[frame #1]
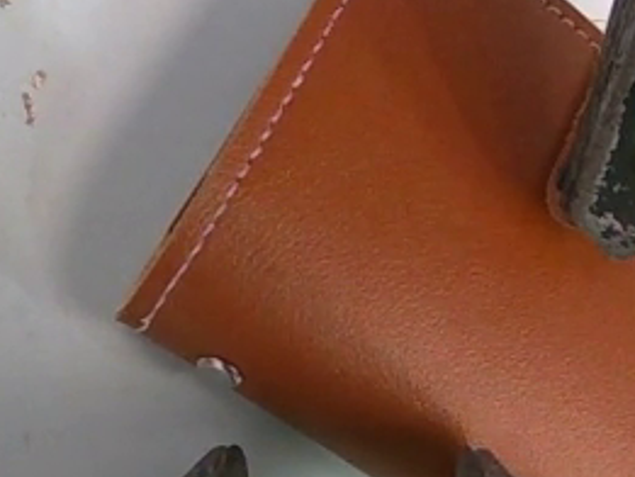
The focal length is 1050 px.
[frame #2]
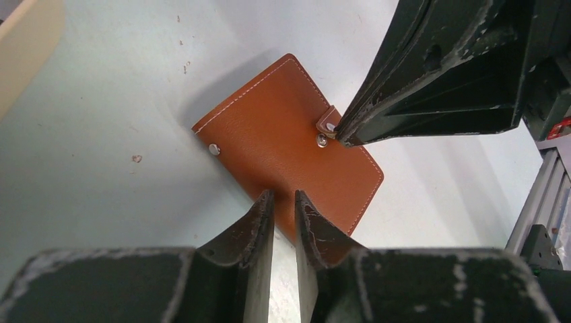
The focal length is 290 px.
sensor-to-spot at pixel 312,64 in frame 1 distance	0.147 meters
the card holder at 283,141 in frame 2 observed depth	0.167 meters
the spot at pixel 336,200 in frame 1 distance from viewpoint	0.144 meters
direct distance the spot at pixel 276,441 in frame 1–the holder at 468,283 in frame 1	0.037 meters
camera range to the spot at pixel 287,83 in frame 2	0.173 meters
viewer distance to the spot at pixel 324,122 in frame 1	0.146 meters
